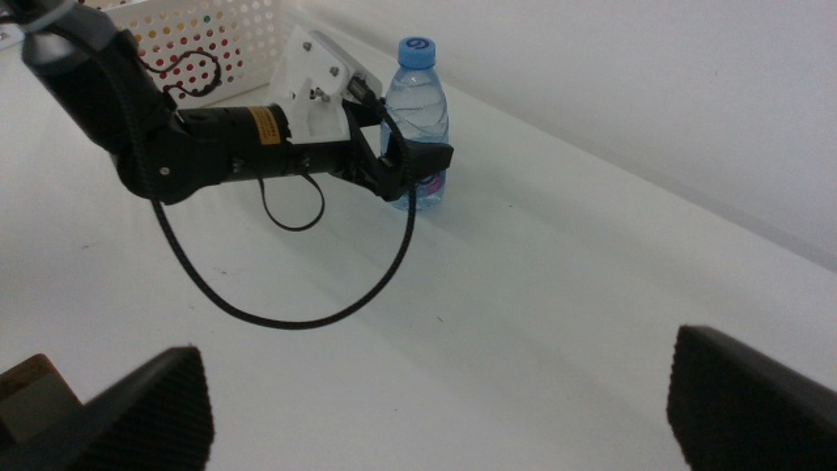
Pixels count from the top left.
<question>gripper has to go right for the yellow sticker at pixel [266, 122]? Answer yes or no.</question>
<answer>No</answer>
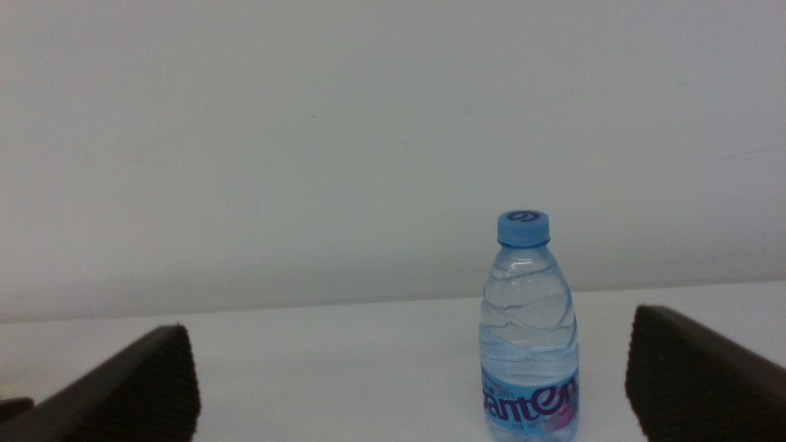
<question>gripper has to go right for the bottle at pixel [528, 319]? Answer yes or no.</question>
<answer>Yes</answer>
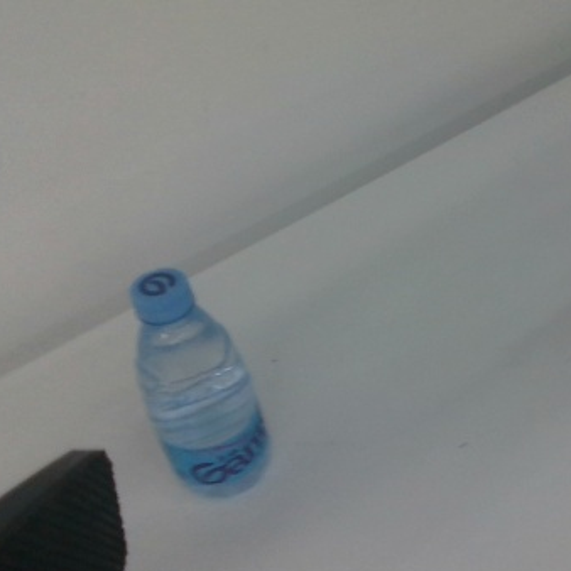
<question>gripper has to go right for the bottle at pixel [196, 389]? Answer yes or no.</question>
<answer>No</answer>
